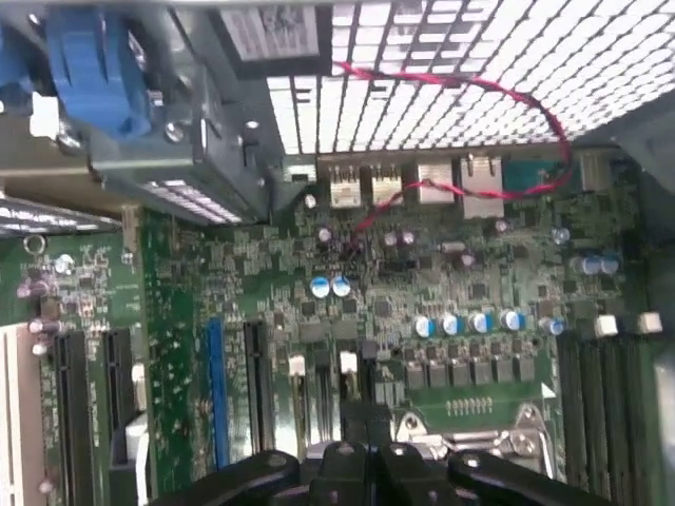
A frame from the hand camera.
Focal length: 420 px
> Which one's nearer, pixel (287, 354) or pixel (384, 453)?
Of pixel (287, 354) and pixel (384, 453), the lower depth value goes to pixel (384, 453).
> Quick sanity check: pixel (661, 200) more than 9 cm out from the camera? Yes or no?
yes
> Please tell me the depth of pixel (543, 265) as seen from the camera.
From the look of it, pixel (543, 265) is 19.7 cm from the camera.
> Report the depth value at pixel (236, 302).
The depth of pixel (236, 302) is 19.0 cm.
